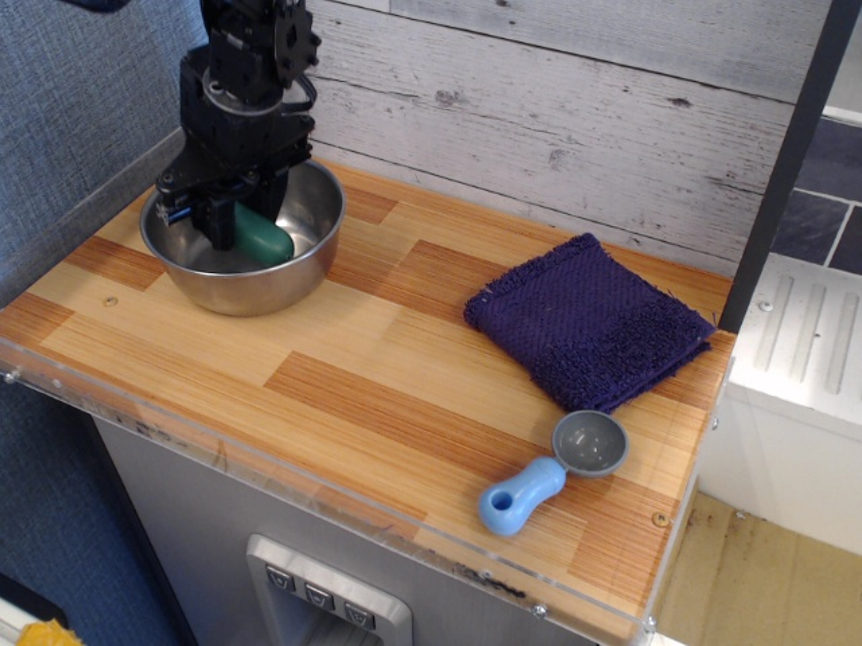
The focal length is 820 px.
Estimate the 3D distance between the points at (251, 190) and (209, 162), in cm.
5.7
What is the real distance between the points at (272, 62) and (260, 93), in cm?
1.6
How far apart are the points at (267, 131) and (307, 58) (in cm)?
4.6
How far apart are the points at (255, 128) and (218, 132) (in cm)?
1.9
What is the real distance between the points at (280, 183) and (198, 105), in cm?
6.8
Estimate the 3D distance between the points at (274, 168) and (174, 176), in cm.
6.3
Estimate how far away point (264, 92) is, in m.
0.406
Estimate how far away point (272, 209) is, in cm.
49.2
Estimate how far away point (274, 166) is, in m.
0.471
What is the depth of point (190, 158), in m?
0.437
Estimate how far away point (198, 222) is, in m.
0.486
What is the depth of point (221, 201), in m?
0.447
